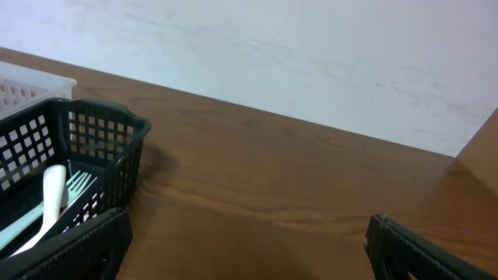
(1) How far do the fingertips need to slide left or right to match up with the black basket seen at column 82, row 133?
(A) 21 centimetres left (B) 21 centimetres right
Solution: A
(2) I'm aiming for the white plastic fork seen at column 23, row 222: left or right from here?
(A) right (B) left
Solution: B
(3) After going 9 centimetres forward, am I still short of the white plastic fork seen at column 23, row 222?
(A) No (B) Yes
Solution: B
